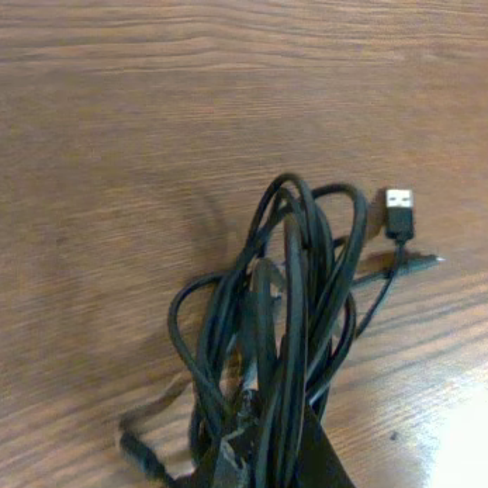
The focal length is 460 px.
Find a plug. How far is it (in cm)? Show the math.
Location: (398, 197)
Edge pixels: (400, 190), (400, 242)
Span in pixels = 242 - 190 = 52 px
True span: about 2.9 cm
Depth = focal length * true span / span in pixels = 460 * 2.9 / 52 = 25.7 cm
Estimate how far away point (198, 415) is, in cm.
18.2
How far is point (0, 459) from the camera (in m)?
0.156
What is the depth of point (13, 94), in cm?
18.3
